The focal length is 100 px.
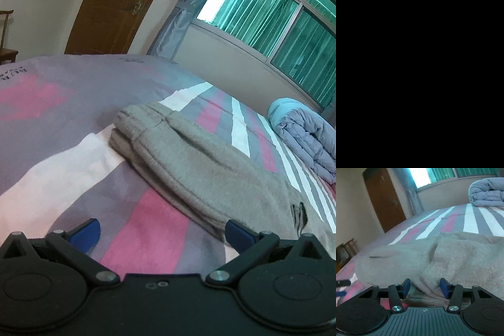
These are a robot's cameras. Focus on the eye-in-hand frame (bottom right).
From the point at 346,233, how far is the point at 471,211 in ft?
7.071

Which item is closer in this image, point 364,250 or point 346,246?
point 364,250

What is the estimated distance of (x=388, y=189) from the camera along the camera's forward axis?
1.676 meters

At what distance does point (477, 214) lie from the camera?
1.412 feet

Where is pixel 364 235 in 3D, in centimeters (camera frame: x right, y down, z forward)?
(-129.7, -39.2, 196.5)

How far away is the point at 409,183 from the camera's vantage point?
139.6cm

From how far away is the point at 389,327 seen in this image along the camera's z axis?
0.038m

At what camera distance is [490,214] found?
0.383 meters

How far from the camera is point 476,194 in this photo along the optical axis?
0.565 m

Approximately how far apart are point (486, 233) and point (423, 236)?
0.820ft

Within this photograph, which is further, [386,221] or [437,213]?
[386,221]

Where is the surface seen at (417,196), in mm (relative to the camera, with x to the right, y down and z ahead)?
(-62, -1002, 1545)

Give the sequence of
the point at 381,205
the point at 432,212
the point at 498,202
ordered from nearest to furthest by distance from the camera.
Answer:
the point at 498,202
the point at 432,212
the point at 381,205

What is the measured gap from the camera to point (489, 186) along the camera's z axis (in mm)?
468

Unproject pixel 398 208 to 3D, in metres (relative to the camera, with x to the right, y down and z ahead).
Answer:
(-0.471, -0.928, 1.853)

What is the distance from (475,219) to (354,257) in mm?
803

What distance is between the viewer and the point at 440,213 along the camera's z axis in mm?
803

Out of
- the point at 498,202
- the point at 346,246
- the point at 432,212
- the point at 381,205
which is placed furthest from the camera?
the point at 381,205

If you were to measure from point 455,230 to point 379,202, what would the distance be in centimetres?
223.7

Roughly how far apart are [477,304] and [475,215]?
0.516 meters

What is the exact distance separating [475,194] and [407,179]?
4.305 feet

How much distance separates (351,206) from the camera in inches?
62.53

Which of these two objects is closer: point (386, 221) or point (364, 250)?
point (364, 250)
